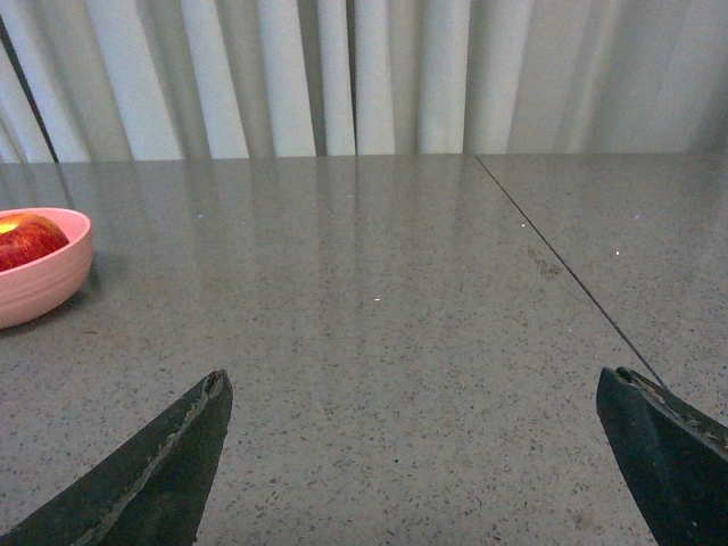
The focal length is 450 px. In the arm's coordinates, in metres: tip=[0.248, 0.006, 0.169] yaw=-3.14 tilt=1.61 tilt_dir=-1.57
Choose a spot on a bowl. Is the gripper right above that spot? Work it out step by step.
Bowl: at (41, 286)
Going straight down, the gripper lands: below the image
Gap right in the image: about -0.227 m
Gap up in the image: about 0.183 m
Image right, in the arm's axes = (cos(yaw), sin(yaw)) = (cos(-3.14), sin(-3.14)) = (-1.000, -0.002)
Image up, in the arm's axes = (-sin(yaw), cos(yaw)) = (0.002, -1.000)
Move = gap right * image right + gap up * image up = -0.227 * (-1.000, -0.002) + 0.183 * (0.002, -1.000) = (0.227, -0.183) m
Target = tip + move = (0.248, 0.006) + (0.227, -0.183) = (0.475, -0.177) m
Distance to move = sqrt(0.227^2 + (-0.183)^2) = 0.292 m
Lined up (within 0.02 m)? 0.292 >= 0.02, so no
